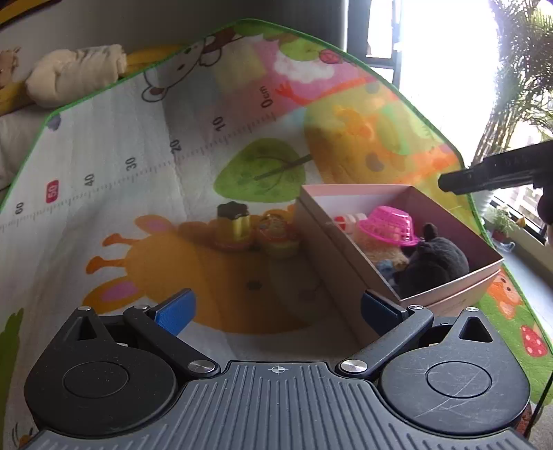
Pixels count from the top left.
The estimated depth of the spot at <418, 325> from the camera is 76 mm.
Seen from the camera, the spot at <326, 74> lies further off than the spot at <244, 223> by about 118 mm.
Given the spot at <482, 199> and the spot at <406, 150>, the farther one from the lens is the spot at <482, 199>.
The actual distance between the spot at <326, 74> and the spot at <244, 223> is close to 331 mm.
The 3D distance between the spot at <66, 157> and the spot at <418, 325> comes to 667 mm.
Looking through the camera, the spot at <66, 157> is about 431 mm away.
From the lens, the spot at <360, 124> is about 427 mm away.
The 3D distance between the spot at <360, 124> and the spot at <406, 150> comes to 107 mm.
